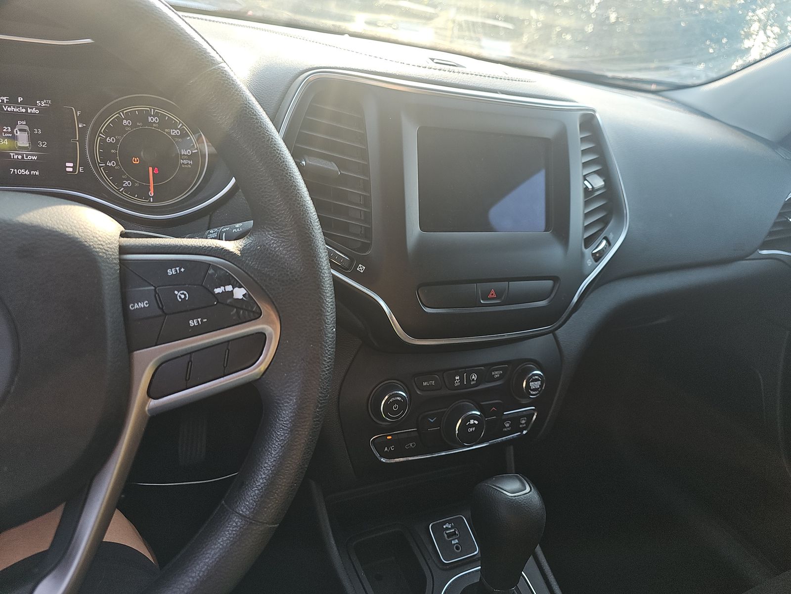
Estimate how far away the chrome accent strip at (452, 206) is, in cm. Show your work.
Edge pixels: (309, 193), (625, 195)
Physical size ≈ 31.6 cm
Apparent size = √((625 - 309)² + (195 - 193)²) = 316 px
Focal length ≈ 530 px
Distance = focal length · physical size / apparent size = 530 · 31.6 / 316 = 53.0 cm
